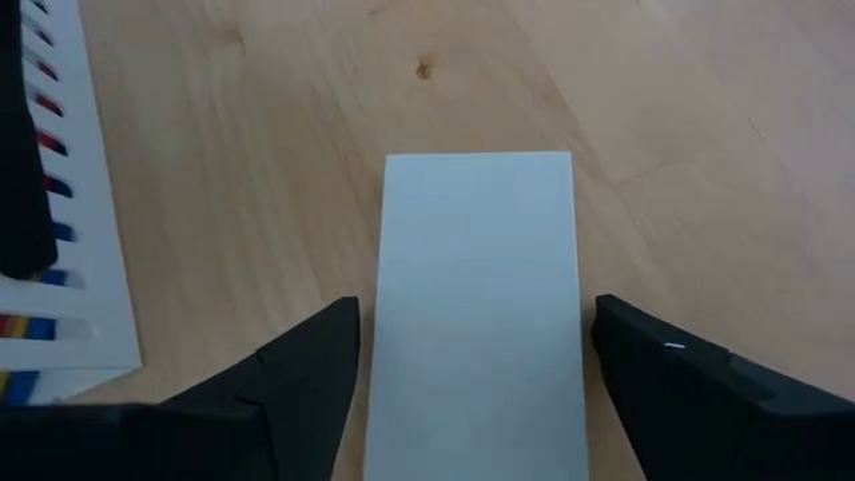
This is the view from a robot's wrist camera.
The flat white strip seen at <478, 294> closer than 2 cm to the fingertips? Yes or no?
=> yes
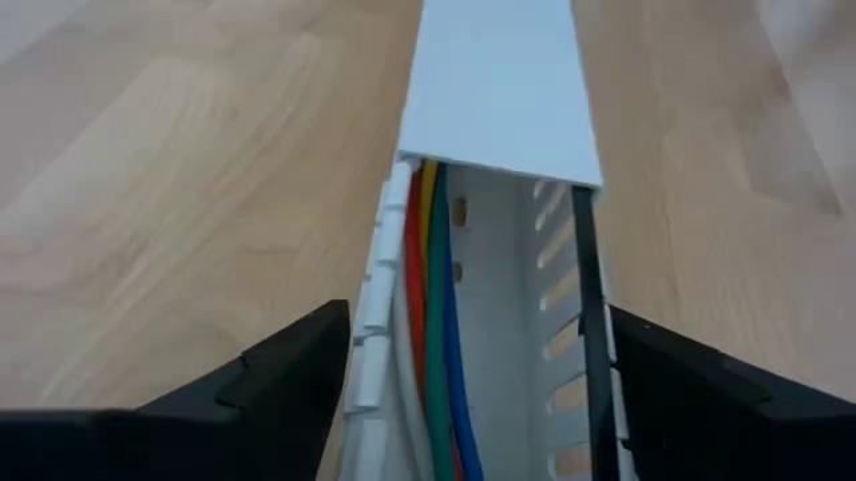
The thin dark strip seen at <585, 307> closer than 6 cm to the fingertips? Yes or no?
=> yes
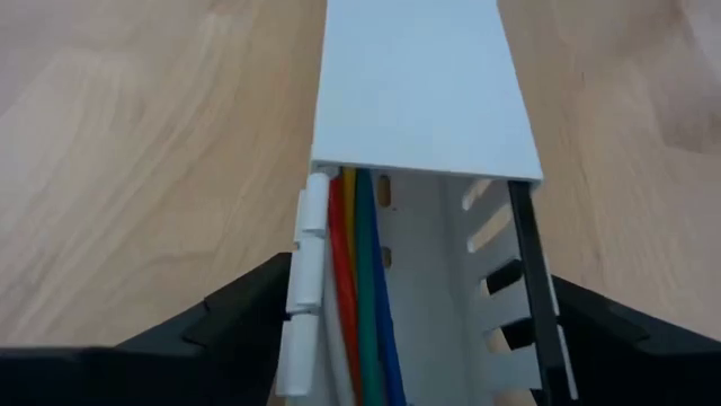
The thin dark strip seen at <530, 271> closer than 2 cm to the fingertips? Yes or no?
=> no
